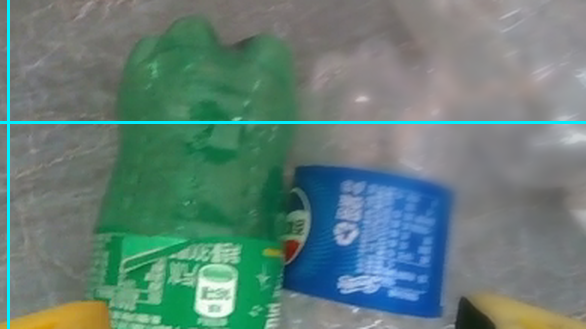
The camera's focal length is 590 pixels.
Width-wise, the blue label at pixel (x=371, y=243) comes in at 1.8 inches.
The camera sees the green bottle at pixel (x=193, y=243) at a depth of 6.5 inches.
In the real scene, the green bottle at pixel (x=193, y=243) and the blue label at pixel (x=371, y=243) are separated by 2.1 inches, point to point.
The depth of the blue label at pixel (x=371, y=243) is 7.0 inches.
